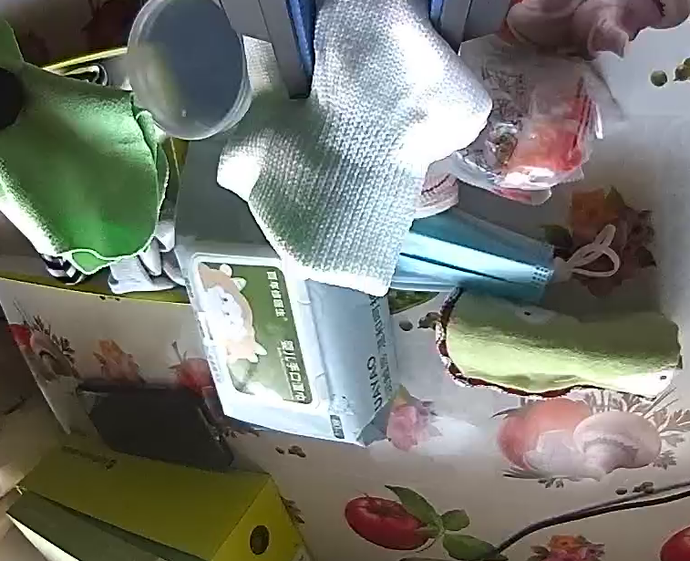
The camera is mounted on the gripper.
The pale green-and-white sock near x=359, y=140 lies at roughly 10.3 centimeters from the camera.
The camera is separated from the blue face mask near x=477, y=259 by 24.5 centimeters.
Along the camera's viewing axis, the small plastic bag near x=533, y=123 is 21.3 centimeters out.
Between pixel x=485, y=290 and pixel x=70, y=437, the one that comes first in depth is pixel x=485, y=290.
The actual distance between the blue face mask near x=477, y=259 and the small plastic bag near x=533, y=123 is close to 6.6 centimeters.
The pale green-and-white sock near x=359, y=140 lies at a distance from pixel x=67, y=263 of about 32.8 centimeters.
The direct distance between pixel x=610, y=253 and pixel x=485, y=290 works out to 6.6 centimeters.
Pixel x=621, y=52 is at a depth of 20.9 centimeters.
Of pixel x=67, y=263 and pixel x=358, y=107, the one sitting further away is pixel x=67, y=263.
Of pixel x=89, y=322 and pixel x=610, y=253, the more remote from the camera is pixel x=89, y=322.
